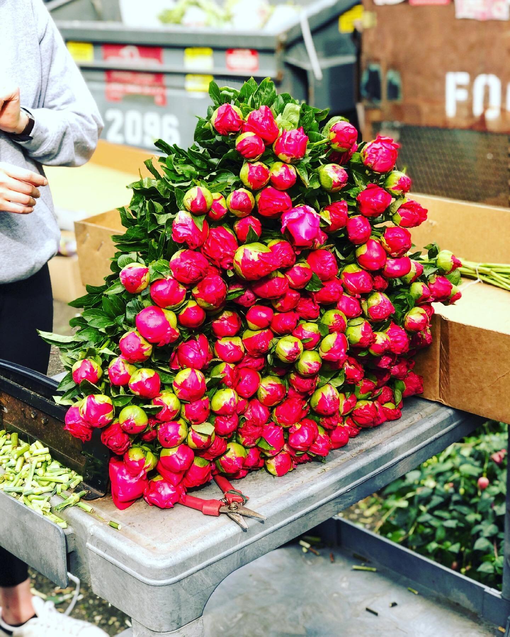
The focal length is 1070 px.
From where the picture was taken, the bouquet of pink peonies is about 1.86 meters away.
The photo places the pruning shears at a depth of 1.83 meters.
Taking depth into account, the bouquet of pink peonies @ 253,302 and the pruning shears @ 224,504 are 0.35 meters apart.
